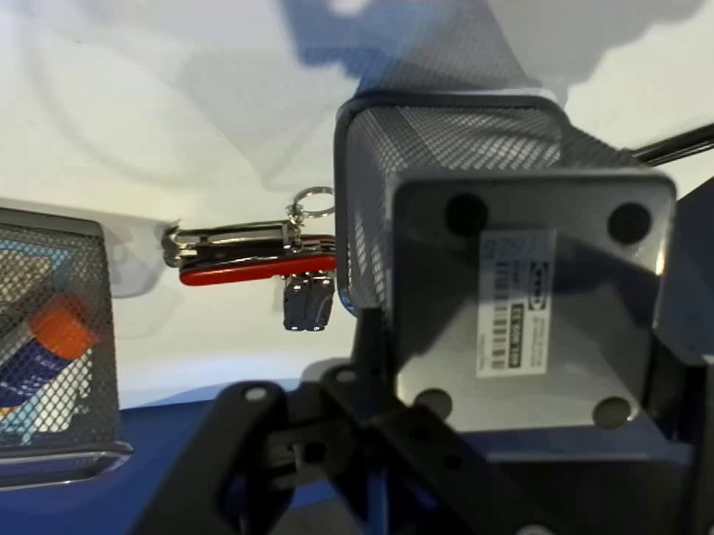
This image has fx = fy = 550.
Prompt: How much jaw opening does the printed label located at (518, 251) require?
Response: 0.018m

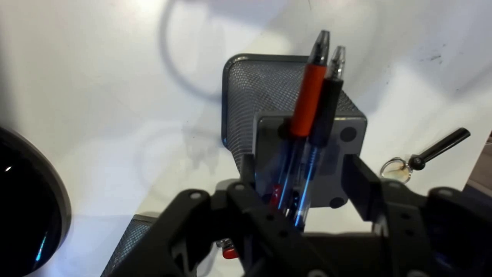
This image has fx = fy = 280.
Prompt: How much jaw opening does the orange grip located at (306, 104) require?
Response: 0.010m

